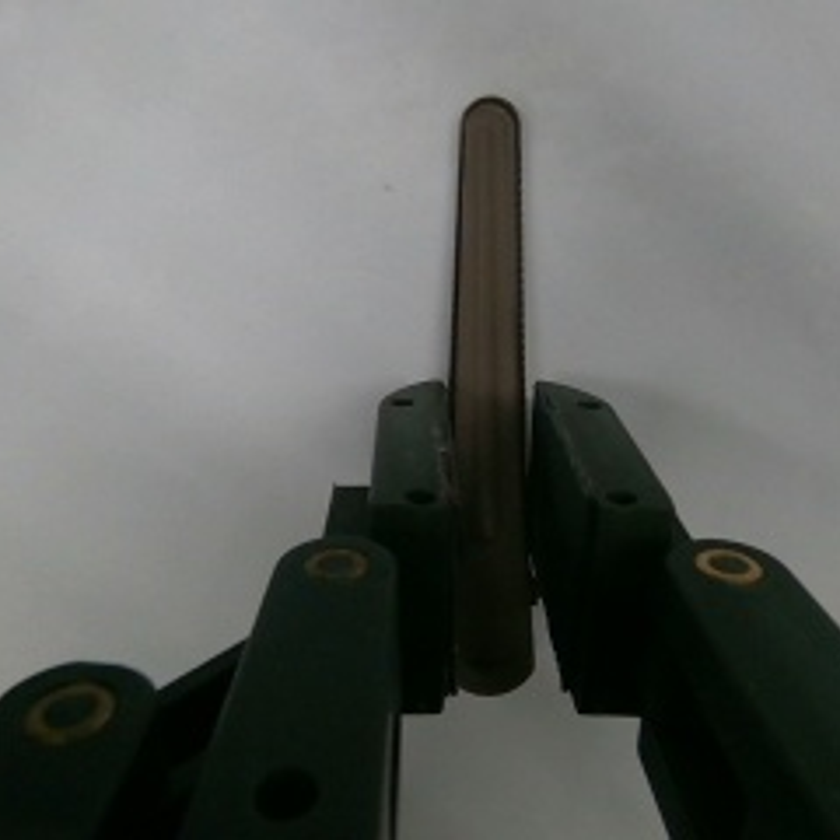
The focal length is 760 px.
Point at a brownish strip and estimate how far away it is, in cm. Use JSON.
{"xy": [491, 586], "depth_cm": 8.7}
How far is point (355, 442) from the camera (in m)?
0.113
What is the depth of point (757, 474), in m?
0.115
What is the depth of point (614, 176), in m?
0.107
